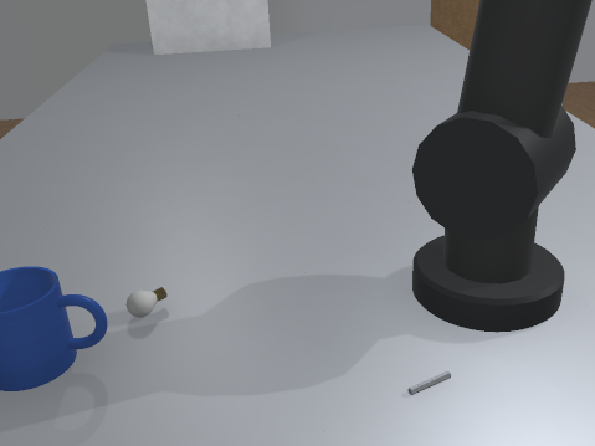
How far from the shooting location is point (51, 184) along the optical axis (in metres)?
0.96

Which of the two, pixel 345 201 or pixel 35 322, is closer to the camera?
pixel 35 322

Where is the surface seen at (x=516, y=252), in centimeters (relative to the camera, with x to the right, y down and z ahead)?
(19.5, 2.7, 56.4)

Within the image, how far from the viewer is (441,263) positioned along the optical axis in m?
0.61

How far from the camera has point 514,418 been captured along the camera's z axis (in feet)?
1.54

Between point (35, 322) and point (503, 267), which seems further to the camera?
point (503, 267)

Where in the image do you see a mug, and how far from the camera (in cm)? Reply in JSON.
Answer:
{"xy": [25, 332], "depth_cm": 51.0}

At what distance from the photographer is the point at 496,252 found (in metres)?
0.56

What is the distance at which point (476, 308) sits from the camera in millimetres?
557

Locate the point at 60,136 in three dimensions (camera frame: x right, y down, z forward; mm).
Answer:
(-441, -162, 1187)

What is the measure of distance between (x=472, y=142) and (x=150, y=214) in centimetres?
47.3

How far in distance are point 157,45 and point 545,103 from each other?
1.56 m

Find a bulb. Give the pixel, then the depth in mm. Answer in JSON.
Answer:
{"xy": [144, 301], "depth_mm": 607}

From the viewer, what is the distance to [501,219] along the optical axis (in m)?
0.52

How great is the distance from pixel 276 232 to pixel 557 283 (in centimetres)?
33.1

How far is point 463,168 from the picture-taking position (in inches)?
20.62

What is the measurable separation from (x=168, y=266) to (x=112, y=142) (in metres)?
0.50

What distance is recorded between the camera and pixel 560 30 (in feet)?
1.54
